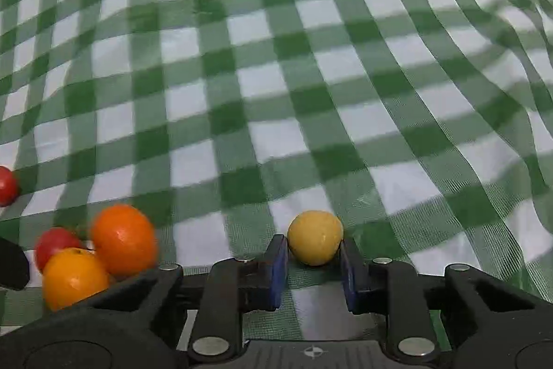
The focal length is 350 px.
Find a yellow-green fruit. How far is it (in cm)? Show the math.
Pixel: (314, 234)
Edges: (303, 262), (324, 211)
Apparent span = √((324 − 303)² + (262 − 211)²) = 55 px
True span ≈ 2.4 cm
Depth = focal length × true span / apparent span = 350 × 2.4 / 55 = 15.3 cm
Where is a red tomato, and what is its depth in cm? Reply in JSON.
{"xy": [57, 238], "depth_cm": 15.3}
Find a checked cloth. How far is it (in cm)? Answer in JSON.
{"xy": [441, 51], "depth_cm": 26.6}
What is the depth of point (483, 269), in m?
0.149
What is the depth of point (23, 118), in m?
0.229
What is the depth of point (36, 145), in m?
0.219
